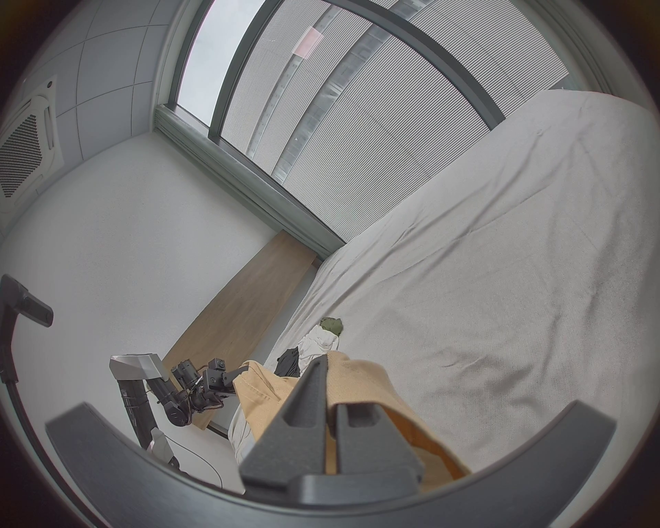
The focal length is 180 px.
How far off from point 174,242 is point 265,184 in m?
0.811

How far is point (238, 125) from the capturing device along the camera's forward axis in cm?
119.0

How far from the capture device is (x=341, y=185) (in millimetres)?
1255

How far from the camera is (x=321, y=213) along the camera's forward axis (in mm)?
1470

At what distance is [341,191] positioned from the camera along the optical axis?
1285 millimetres

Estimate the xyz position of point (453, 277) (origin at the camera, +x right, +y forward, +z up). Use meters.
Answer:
(0.269, 0.339, -0.028)

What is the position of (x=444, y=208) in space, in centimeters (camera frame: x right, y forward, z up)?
(40.3, 54.2, 19.6)

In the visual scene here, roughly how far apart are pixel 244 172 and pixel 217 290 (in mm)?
950

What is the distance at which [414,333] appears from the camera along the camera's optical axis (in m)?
0.333

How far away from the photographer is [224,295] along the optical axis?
3.374 ft

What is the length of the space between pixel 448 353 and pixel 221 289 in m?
1.193

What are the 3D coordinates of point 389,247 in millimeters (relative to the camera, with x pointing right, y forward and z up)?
(249, 710, 72)

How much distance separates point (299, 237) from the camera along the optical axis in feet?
5.014

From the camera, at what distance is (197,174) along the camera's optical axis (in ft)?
4.427

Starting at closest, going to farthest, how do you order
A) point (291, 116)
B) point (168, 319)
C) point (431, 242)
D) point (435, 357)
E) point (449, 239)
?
point (435, 357) < point (449, 239) < point (431, 242) < point (168, 319) < point (291, 116)

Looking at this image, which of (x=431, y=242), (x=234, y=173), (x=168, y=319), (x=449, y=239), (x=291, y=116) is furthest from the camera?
(x=234, y=173)

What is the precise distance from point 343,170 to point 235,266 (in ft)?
3.448

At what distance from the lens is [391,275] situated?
1.844ft

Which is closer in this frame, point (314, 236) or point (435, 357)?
point (435, 357)

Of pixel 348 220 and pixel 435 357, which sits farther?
pixel 348 220

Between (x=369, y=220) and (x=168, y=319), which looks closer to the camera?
(x=168, y=319)

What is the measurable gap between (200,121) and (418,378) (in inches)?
95.38

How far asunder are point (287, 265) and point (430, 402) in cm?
129.9
